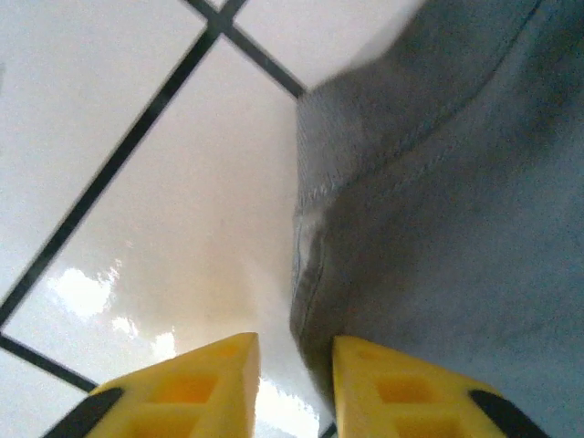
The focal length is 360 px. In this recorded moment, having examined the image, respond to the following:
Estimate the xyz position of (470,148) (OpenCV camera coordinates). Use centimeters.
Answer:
(4.7, -1.9, 9.3)

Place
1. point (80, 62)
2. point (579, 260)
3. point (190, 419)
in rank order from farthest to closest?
point (579, 260) → point (80, 62) → point (190, 419)

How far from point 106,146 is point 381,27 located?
0.076 m

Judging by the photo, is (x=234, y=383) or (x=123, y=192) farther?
(x=123, y=192)

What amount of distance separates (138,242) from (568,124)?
11.8 cm

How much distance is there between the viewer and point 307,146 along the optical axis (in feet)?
0.305

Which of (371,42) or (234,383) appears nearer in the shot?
(234,383)

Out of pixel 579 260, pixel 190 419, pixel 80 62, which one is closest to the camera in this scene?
pixel 190 419

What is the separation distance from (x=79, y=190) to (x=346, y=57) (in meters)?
0.075

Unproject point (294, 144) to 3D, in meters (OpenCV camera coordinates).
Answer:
(0.001, -0.020, 0.095)

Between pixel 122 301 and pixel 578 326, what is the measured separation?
0.443 feet

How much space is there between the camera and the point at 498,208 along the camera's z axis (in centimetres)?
9.8

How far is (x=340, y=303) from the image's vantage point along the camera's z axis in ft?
0.312

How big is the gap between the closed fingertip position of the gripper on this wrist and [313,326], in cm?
0.8

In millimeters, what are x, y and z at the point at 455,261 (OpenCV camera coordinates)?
(46, 11, 100)

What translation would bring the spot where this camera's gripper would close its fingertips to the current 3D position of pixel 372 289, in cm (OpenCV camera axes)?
(2.1, -1.6, 0.3)

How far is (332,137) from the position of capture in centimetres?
9.1

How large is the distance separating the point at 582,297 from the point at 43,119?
15.6cm

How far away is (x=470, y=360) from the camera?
10.8cm

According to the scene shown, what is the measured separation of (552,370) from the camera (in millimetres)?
113

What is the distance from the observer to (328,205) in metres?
0.091

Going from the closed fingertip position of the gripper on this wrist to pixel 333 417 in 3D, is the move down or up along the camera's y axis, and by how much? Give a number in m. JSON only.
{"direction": "down", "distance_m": 0.025}

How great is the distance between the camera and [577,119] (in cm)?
9.4

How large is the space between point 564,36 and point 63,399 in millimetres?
167

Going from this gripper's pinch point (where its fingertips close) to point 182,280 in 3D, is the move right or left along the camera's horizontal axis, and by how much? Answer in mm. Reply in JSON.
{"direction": "left", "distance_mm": 31}

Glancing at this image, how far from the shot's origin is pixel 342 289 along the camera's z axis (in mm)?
95
